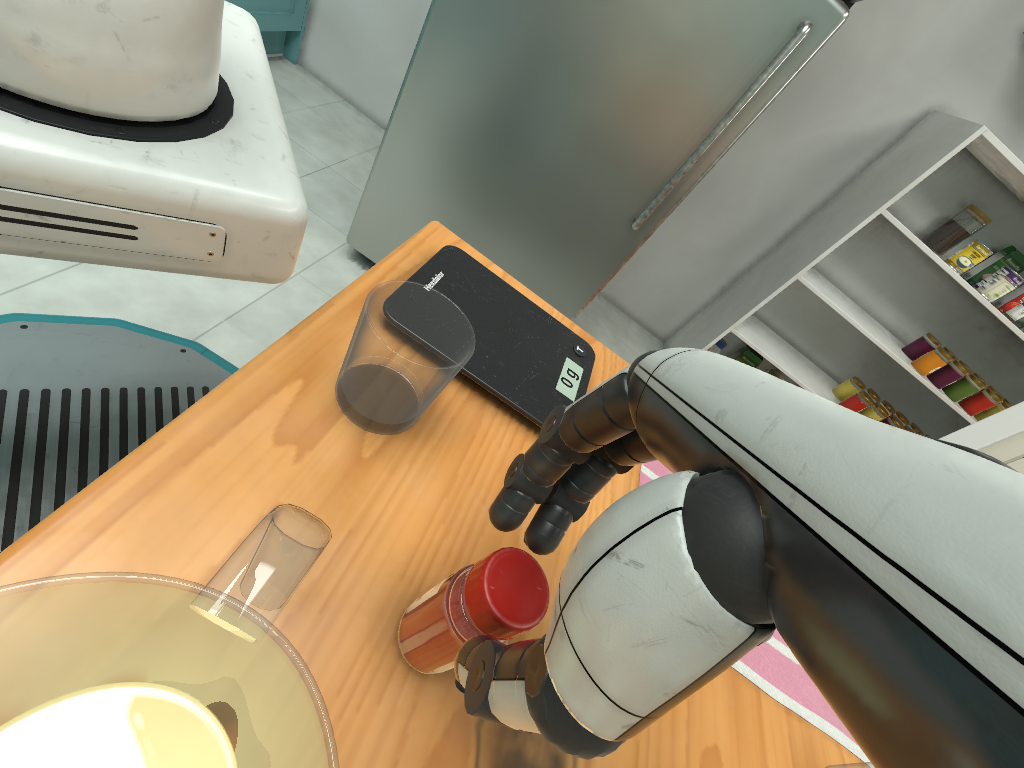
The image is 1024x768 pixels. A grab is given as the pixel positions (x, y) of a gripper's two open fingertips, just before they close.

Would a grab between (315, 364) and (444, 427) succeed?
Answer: No

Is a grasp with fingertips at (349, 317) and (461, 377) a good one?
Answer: Yes

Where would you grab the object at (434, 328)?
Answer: [[349, 317], [460, 380]]

